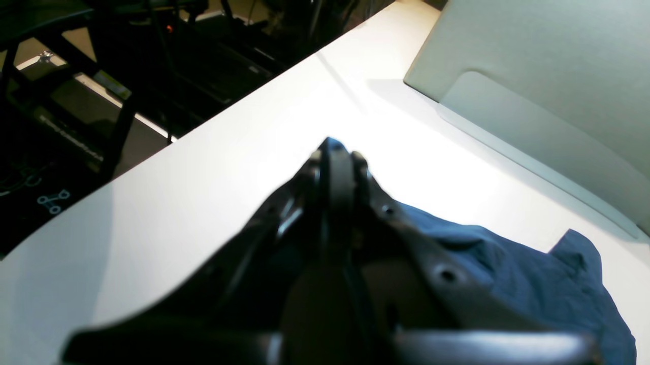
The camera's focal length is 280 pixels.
If I'm looking through this camera, how far away is the surface at (224,263)? In m, please.
Answer: 0.06 metres
Say the depth of the surface at (226,226). In m, please.
Answer: 0.30 metres
Could you work out the distance between the surface at (226,226) and the surface at (224,263)? In m, please.
Answer: 0.26 metres
distance the surface at (501,47) and the surface at (374,97)
In m, please.
Answer: 0.26 metres
How far would I have to move to get from the surface at (644,304) to the surface at (70,270) in a straight line? In m, please.
Answer: 0.77 metres
Which is the far one, the surface at (92,219) or the surface at (501,47)?
Answer: the surface at (501,47)
